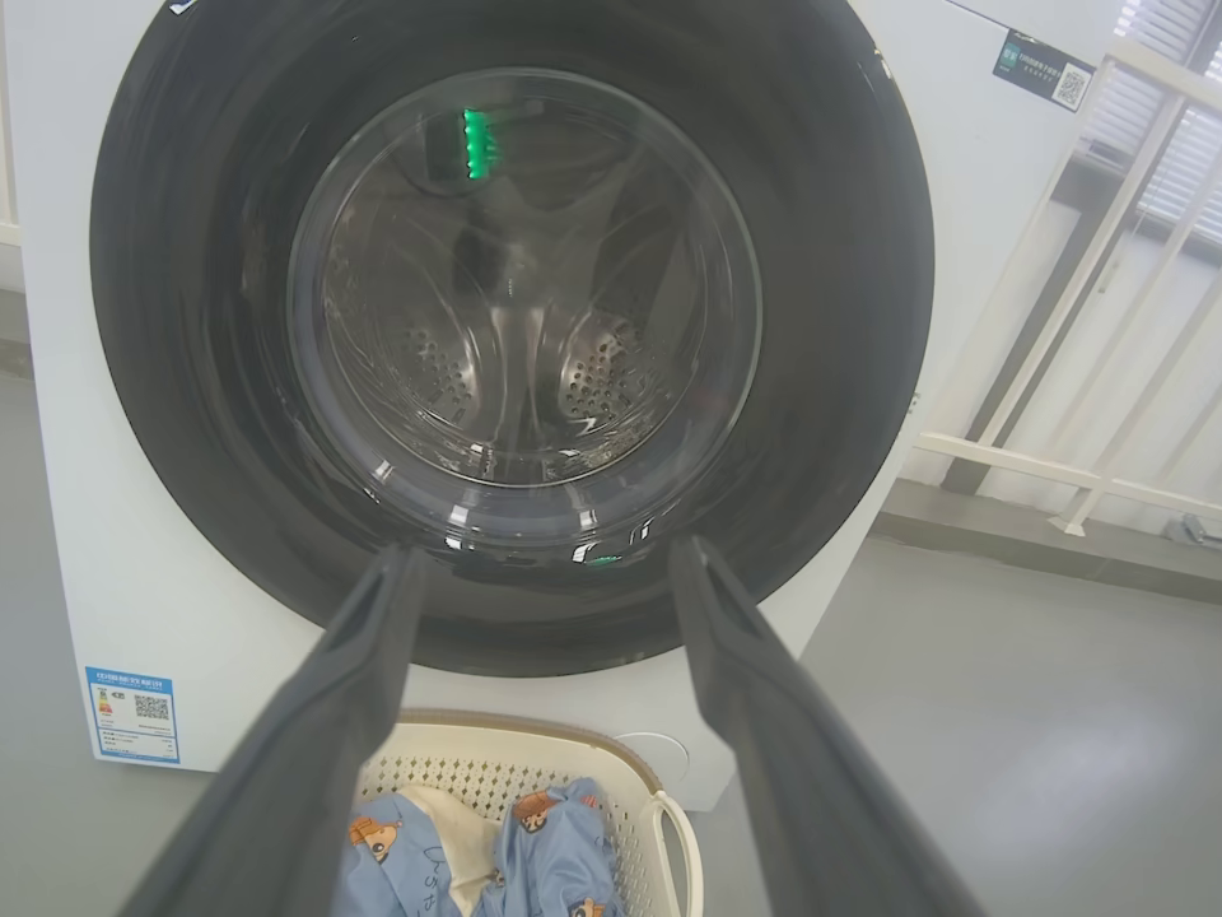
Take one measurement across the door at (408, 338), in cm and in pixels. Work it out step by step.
Actual span ≈ 47.4 cm
Edge pixels: (103, 338), (926, 338)
Span in the image = 926 − 103 = 823 px
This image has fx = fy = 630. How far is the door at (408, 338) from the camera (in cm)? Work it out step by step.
Distance from the camera = focal length × actual span / span in the image = 630 × 47.4 / 823 = 36.3 cm
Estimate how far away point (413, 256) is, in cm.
40.3
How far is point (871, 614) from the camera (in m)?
1.147
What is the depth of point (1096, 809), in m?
0.834
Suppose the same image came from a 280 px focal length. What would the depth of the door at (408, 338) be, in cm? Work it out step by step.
Distance from the camera = focal length × actual span / span in the image = 280 × 47.4 / 823 = 16.1 cm
